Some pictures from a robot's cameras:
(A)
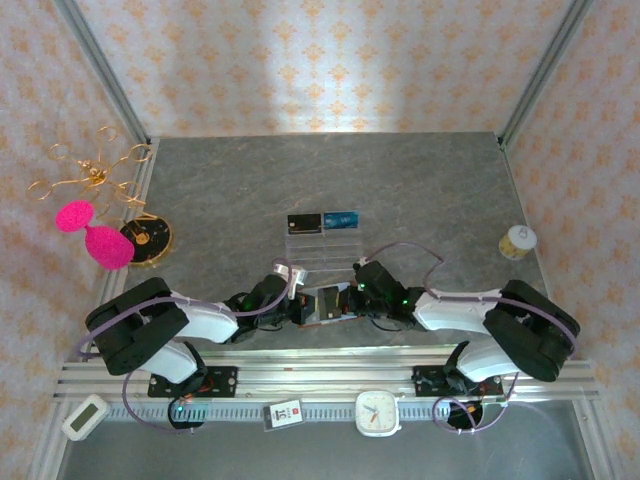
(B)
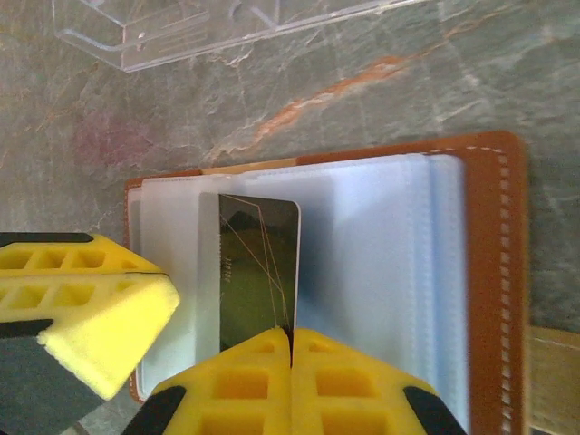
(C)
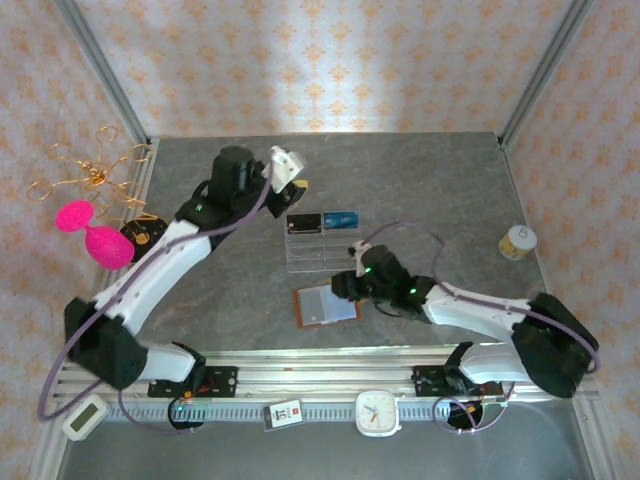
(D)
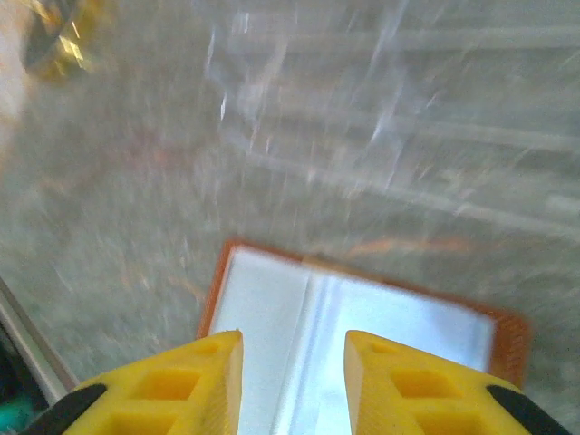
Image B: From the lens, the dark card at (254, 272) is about ten centimetres away.
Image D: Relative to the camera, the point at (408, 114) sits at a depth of eighteen centimetres.
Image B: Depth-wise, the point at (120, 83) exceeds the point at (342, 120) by seven centimetres.
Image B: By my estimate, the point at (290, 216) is nine centimetres from the camera.
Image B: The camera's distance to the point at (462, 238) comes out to eight centimetres.
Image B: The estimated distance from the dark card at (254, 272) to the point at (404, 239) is four centimetres.
